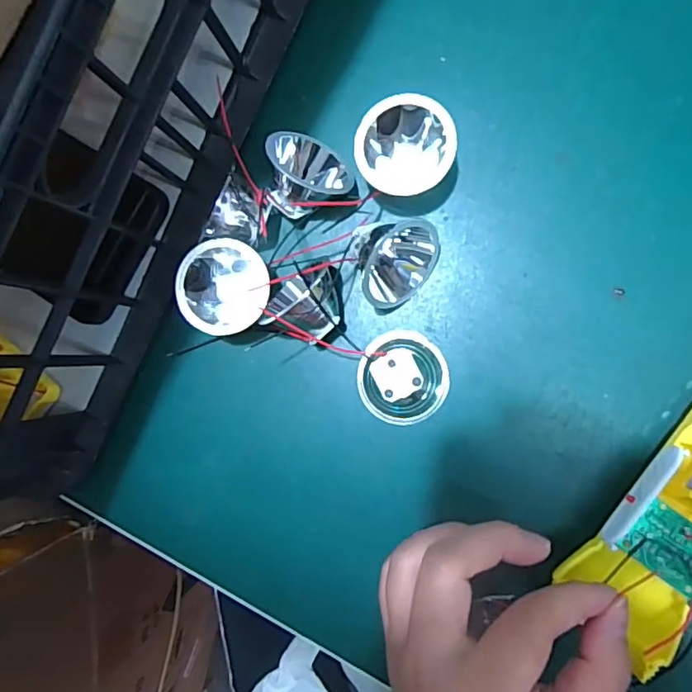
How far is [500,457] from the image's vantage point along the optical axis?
266 millimetres

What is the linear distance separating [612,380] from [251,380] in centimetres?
17.7

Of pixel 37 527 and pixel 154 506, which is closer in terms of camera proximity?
pixel 154 506

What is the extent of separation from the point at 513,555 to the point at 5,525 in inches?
16.03

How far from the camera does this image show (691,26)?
255 mm

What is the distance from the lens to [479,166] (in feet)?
0.885

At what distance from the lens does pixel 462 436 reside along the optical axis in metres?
0.268

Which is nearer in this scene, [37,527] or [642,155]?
[642,155]

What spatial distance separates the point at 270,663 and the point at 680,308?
0.386 meters

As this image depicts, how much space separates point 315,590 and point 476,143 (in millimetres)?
237

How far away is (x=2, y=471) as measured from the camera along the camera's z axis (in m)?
0.243

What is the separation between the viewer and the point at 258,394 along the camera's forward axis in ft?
0.938

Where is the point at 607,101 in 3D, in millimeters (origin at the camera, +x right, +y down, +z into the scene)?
(125, -117, 261)

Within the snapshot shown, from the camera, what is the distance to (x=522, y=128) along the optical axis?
0.266 meters

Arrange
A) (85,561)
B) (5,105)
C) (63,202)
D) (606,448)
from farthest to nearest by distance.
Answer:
(85,561)
(606,448)
(63,202)
(5,105)

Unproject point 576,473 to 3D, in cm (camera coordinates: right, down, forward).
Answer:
(10.9, 6.0, 25.8)

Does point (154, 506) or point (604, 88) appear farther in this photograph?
point (154, 506)

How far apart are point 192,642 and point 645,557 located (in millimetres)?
716

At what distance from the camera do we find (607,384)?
0.839 ft

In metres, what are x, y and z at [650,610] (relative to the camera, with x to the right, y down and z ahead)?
(0.132, 0.115, 0.238)

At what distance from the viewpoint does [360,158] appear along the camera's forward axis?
25.3 cm

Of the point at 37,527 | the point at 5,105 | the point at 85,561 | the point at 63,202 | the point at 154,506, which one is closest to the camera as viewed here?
the point at 5,105

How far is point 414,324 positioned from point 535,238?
0.236 feet
